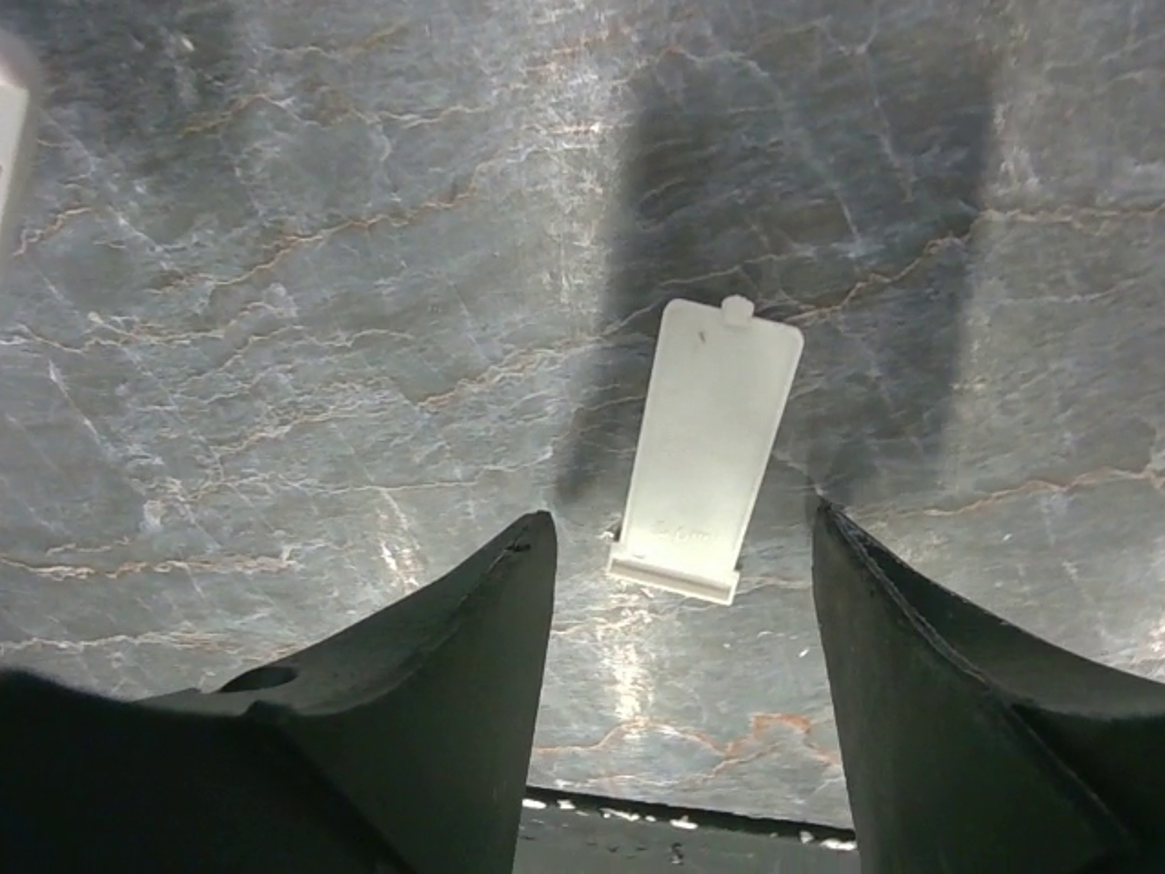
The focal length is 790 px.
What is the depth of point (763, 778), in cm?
19.7
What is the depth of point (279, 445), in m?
0.16
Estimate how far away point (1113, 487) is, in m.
0.14
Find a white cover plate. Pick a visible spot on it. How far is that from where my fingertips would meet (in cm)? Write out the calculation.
Where the fingertips would meet: pixel (682, 530), depth ≈ 14.9 cm
White cover plate: pixel (707, 447), depth ≈ 14.6 cm
Forward = object depth − fingertip depth = 14.6 − 14.9 = -0.3 cm
Right of the fingertips ≈ 0.5 cm
Down from the fingertips ≈ -1.6 cm
Straight-line distance = √(forward² + right² + down²) = √((-0.3)² + 0.5² + (-1.6)²) = 1.7 cm
